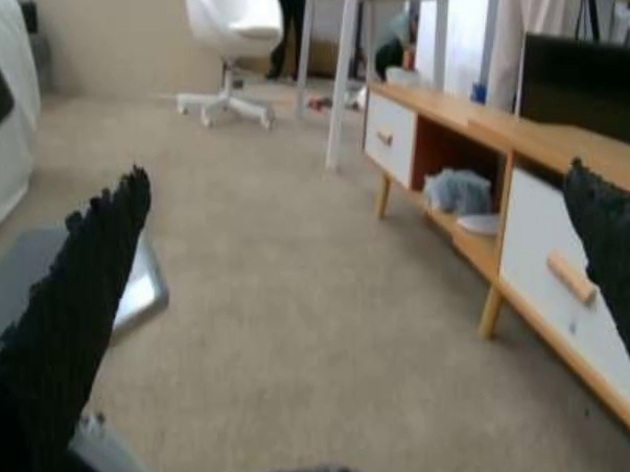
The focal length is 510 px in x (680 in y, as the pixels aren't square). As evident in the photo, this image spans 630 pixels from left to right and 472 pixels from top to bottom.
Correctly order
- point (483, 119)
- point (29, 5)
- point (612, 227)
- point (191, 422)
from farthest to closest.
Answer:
point (29, 5), point (483, 119), point (191, 422), point (612, 227)

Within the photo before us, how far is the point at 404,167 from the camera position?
160.9 cm

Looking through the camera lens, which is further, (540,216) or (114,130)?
(114,130)

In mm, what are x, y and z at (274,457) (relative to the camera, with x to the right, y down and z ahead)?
(-66, 272, 856)

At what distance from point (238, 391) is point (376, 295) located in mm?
510

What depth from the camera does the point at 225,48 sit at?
3088 mm

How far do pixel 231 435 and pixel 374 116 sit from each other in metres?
1.215

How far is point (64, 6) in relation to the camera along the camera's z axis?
3333mm

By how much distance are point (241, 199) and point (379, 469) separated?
1214mm

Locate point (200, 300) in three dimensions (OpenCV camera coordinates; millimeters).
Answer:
(-282, 116, 1269)

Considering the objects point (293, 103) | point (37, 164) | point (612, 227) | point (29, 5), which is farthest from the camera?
point (293, 103)

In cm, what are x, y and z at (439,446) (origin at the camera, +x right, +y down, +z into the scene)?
(22.1, 27.8, 92.0)

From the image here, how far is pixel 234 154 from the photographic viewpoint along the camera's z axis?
2508mm

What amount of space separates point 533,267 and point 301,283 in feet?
2.020

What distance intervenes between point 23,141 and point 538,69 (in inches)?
65.97

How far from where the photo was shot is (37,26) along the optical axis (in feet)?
10.883

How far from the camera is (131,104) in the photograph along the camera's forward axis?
338.3cm

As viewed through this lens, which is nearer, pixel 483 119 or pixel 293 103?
pixel 483 119

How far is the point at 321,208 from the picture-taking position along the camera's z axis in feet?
6.429

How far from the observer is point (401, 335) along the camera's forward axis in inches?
48.03

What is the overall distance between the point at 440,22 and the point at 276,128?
115.5cm

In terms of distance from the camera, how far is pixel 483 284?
151.1 centimetres

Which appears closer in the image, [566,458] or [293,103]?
[566,458]
